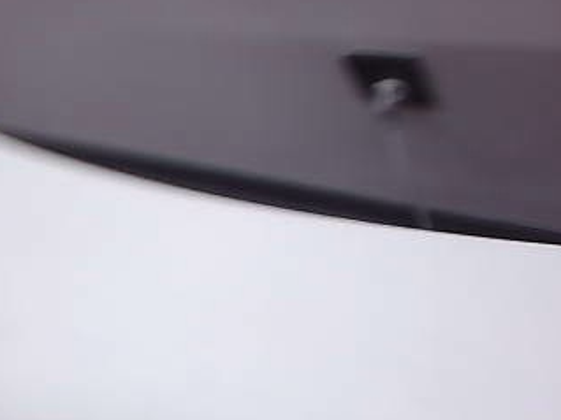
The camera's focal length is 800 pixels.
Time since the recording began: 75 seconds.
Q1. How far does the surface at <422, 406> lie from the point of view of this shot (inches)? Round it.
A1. approx. 15 inches

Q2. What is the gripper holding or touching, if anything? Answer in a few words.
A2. Can't tell; no gripper in view

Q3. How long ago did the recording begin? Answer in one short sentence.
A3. The recording began 75 seconds ago.

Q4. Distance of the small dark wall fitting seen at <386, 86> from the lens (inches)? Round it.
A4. approx. 38 inches

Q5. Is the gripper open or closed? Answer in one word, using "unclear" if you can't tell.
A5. Unclear

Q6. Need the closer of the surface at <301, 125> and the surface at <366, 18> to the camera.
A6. the surface at <366, 18>

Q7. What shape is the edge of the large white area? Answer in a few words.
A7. A long, gentle curve

